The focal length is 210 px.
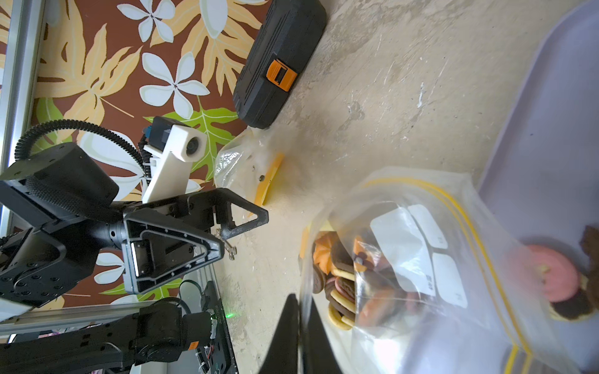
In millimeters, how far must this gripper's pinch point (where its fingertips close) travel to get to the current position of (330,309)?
132

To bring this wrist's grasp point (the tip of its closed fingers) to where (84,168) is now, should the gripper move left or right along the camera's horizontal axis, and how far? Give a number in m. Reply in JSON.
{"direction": "left", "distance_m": 0.214}

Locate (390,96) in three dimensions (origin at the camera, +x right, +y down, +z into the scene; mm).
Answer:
(109, -99, 246)

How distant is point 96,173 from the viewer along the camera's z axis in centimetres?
22.1

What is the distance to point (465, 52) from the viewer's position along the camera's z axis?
0.638ft

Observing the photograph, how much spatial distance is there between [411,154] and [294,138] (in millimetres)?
215

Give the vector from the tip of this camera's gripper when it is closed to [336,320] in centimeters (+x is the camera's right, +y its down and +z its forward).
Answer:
(3.6, 7.1, 10.9)

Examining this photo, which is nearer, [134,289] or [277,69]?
[134,289]

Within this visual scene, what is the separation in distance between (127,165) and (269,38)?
44.8cm

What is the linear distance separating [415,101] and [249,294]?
1.288 ft

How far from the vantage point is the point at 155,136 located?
0.219 metres

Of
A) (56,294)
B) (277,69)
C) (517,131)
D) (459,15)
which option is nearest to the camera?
(517,131)

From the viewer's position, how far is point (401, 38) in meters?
0.250

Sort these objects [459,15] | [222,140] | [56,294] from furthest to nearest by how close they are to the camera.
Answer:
1. [222,140]
2. [56,294]
3. [459,15]

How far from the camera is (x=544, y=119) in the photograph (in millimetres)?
145

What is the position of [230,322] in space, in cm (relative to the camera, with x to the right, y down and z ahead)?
(-14.0, 26.2, 43.4)

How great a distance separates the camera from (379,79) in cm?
26.3

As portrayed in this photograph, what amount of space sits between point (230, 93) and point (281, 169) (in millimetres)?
314

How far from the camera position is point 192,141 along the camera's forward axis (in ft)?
0.742

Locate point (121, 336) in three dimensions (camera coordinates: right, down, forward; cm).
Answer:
(-30.2, 23.9, 35.8)

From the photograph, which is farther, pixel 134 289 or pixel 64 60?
pixel 64 60

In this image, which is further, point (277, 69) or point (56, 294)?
point (277, 69)

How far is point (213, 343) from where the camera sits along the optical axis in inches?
17.50

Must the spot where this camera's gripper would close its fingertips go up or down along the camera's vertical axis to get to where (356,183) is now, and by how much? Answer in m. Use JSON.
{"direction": "up", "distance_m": 0.054}

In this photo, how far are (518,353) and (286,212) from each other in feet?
0.924

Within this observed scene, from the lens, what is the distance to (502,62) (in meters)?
0.172

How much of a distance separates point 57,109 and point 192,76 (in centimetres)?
26.9
